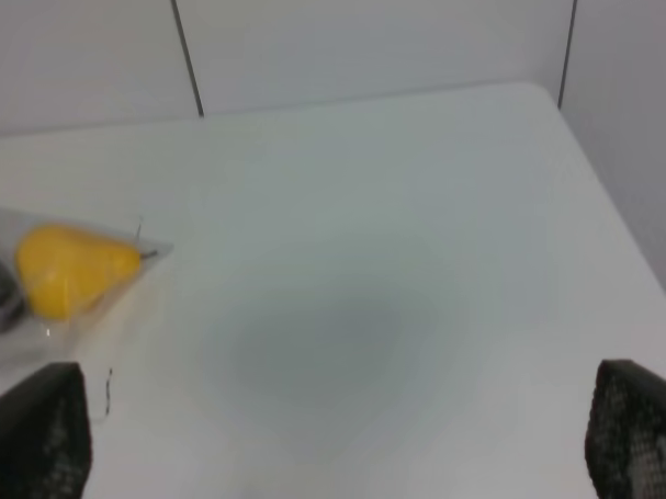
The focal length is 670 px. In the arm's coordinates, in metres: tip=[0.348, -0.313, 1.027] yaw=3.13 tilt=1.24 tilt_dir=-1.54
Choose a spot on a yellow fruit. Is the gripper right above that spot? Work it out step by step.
Yellow fruit: pixel (72, 265)
Where the gripper would land: below the picture
Error right in the picture ~ -0.210 m
Error up in the picture ~ 0.309 m
Picture right, in the arm's axes = (cos(yaw), sin(yaw)) = (cos(3.13), sin(3.13)) = (-1.000, 0.012)
Picture up, in the arm's axes = (-sin(yaw), cos(yaw)) = (-0.012, -1.000)
Move = error right * picture right + error up * picture up = -0.210 * (-1.000, 0.012) + 0.309 * (-0.012, -1.000) = (0.206, -0.312) m
New position = tip + move = (0.348, -0.313) + (0.206, -0.312) = (0.554, -0.625) m
Distance to move = sqrt(0.206**2 + (-0.312)**2) = 0.374 m
Lined up (within 0.02 m)? 0.374 >= 0.02, so no
